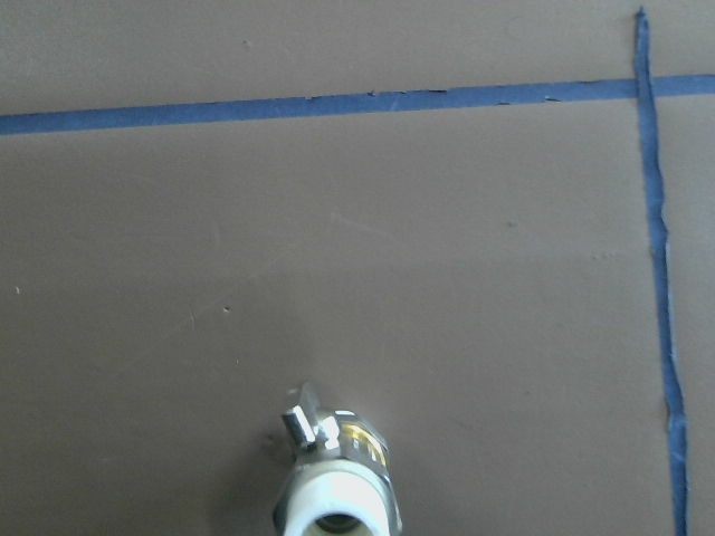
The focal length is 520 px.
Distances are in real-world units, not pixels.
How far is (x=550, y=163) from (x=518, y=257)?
49mm

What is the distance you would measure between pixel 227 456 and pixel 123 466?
50 millimetres

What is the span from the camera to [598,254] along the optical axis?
0.255 meters

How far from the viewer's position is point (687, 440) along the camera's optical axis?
25.2cm

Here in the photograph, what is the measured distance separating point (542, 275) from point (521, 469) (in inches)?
3.72

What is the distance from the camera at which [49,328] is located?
0.251 meters

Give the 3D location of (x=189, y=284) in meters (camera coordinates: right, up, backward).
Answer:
(-0.082, -0.006, -0.253)

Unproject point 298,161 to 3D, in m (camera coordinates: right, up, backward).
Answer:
(-0.029, 0.054, -0.256)

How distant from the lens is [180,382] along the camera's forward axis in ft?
0.823

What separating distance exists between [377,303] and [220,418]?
3.68 inches

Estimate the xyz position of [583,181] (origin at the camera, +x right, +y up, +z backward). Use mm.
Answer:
(111, 44, -257)

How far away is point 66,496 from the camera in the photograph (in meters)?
0.248

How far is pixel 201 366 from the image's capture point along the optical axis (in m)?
0.251

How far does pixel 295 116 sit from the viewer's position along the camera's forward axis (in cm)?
25.7

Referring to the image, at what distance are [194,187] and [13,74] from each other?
0.107 meters

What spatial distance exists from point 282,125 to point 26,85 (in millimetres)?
129

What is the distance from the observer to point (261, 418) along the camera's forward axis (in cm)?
25.0

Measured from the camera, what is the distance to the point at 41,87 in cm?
25.6
